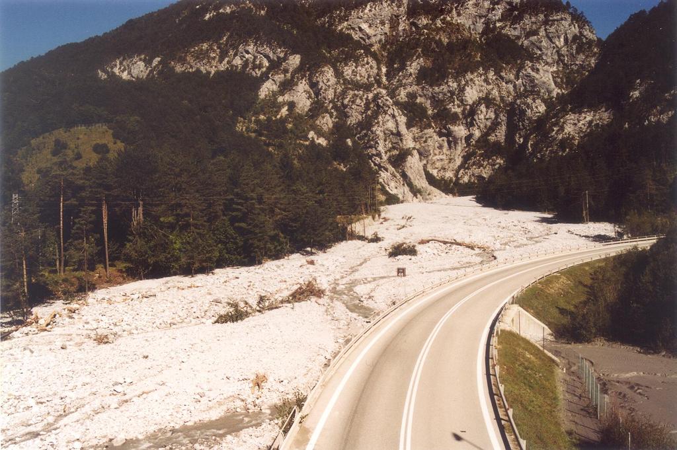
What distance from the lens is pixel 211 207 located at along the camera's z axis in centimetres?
5822

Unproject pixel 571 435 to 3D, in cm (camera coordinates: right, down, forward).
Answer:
(1145, 1037, 1966)

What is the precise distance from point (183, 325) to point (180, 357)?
844cm

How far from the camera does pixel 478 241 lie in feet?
211

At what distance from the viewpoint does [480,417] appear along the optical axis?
15.8 metres

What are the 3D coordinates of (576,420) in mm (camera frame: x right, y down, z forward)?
(12869, 10567, 21594)

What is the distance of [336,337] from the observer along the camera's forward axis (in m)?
29.6

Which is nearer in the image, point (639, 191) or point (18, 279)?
point (18, 279)

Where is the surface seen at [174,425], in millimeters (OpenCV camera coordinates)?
(-7416, 9109, 18125)

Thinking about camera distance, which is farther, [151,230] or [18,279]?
[151,230]

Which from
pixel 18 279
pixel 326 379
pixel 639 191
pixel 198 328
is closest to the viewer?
pixel 326 379

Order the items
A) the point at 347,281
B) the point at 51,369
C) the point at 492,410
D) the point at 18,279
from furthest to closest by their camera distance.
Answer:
the point at 347,281, the point at 18,279, the point at 51,369, the point at 492,410

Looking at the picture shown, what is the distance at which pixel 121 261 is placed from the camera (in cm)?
5156

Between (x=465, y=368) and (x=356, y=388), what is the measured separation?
6.15 metres

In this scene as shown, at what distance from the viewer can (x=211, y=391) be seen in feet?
68.5

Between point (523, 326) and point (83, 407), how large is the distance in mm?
31238

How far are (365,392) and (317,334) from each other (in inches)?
489

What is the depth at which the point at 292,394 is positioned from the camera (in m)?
20.9

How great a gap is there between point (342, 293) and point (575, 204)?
5883 cm

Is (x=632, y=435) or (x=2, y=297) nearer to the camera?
(x=632, y=435)

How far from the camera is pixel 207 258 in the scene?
50.5m

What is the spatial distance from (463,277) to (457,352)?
73.1 ft

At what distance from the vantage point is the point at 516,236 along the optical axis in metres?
67.9
